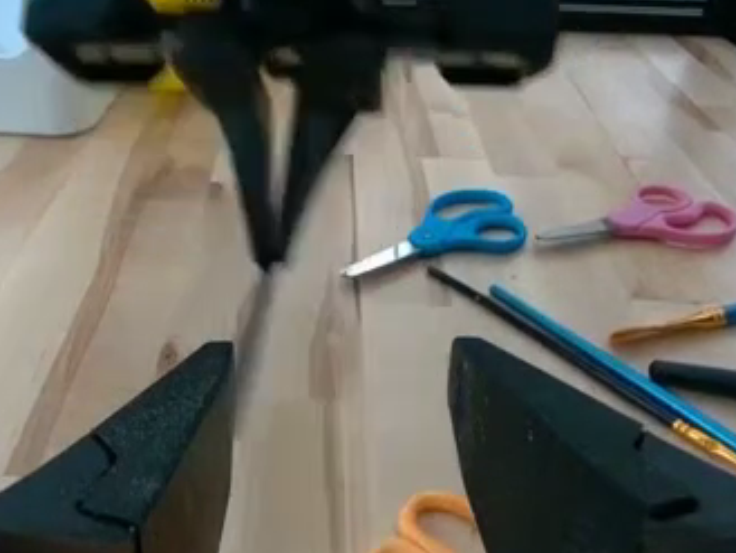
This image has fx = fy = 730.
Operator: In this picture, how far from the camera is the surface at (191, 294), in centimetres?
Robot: 34.7cm
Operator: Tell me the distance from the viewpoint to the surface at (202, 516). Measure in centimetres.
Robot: 8.1cm
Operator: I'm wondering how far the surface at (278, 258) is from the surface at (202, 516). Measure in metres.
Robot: 0.172m
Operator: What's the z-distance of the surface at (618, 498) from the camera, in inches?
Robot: 2.6in
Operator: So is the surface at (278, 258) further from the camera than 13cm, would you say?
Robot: yes
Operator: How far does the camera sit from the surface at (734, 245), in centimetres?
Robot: 42.6cm
